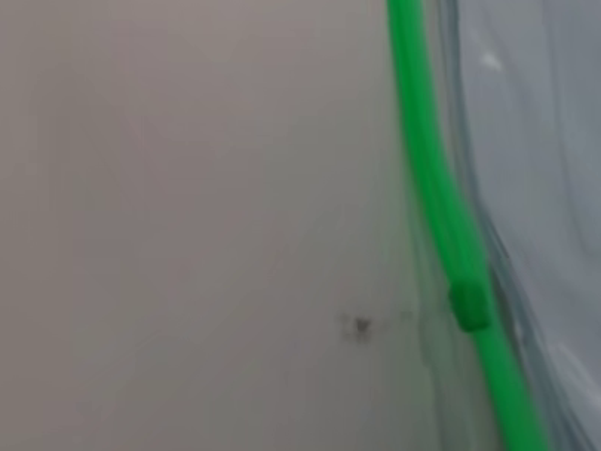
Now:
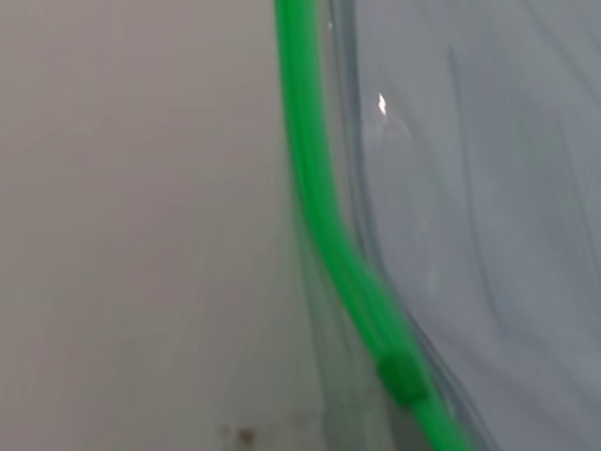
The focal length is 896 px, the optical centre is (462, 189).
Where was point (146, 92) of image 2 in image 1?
[273, 22]
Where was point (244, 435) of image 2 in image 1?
[359, 323]
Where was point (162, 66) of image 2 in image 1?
out of view
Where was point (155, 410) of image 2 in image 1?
[287, 296]
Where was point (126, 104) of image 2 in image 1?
[257, 32]
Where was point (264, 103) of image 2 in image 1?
[373, 35]
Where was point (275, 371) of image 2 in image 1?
[385, 273]
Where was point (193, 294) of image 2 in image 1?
[316, 201]
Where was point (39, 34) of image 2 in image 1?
out of view
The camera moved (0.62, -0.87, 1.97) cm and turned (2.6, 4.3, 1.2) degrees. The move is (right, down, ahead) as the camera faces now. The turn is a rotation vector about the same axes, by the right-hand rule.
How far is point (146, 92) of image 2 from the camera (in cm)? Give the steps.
Same point in image 1: (273, 22)
Lens distortion: small
Corrected for the turn = (273, 22) rotated by (-2.6, -4.3, -1.2) degrees = (200, 66)
Disparity in x = 200 - 146 = 54 px
Pixels from centre = 200 - 462 = -262 px
Depth = (focal length * move right - pixels from centre * move ahead) / disparity = (896 * 0.62 - (-262) * 1.97) / 54 = (555.52 - (-516.14)) / 54 = 1071.66 / 54 = 19.8 cm
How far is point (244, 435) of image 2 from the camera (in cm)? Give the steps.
Same point in image 1: (359, 323)
Lens distortion: small
Corrected for the turn = (359, 323) rotated by (-2.6, -4.3, -1.2) degrees = (292, 370)
Disparity in y = 370 - 435 = -65 px
Pixels from centre = 370 - 189 = 181 px
Depth = (focal length * move down - pixels from centre * move ahead) / disparity = (896 * (-0.87) - 181 * 1.97) / (-65) = (-779.52 - 356.57) / (-65) = -1136.09 / (-65) = 17.5 cm
